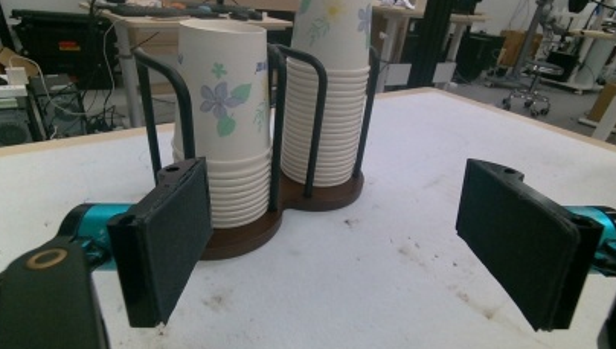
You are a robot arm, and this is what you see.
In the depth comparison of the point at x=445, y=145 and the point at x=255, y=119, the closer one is the point at x=255, y=119.
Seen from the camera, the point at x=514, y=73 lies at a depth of 392.3 cm.
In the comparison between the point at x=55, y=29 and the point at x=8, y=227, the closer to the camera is the point at x=8, y=227.
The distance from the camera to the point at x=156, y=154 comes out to 24.2 cm.
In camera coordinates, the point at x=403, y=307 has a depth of 21.1 cm.
